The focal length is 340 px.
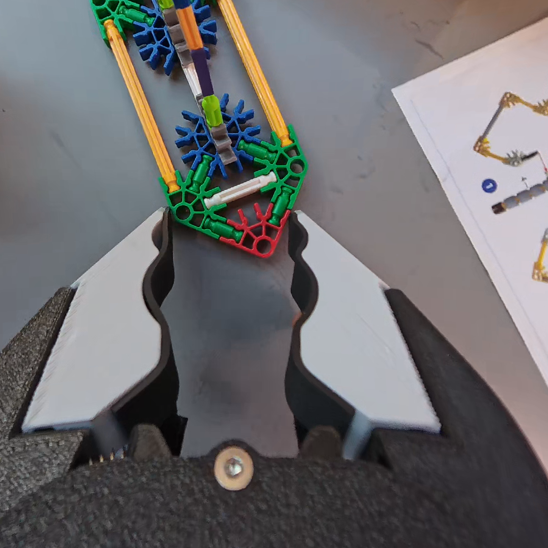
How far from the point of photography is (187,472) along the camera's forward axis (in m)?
0.052

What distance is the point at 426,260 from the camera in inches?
6.50

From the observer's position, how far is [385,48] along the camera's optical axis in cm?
16.5

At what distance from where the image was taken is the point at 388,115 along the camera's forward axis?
16.4cm

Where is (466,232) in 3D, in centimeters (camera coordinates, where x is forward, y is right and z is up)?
(16.8, 8.6, 2.0)

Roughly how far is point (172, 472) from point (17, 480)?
0.083ft

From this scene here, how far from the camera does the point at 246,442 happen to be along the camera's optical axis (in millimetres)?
152

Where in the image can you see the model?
(198, 89)

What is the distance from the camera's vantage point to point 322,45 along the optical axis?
0.161 m

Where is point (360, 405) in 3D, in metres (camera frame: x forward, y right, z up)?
(0.069, 0.015, -0.024)

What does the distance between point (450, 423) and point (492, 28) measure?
0.635ft

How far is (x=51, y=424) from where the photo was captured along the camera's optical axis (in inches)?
2.32

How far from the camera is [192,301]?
0.151m

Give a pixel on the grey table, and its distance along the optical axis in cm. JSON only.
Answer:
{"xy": [3, 115], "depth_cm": 14.0}

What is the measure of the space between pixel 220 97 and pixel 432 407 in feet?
0.484

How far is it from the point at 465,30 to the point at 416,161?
70 millimetres
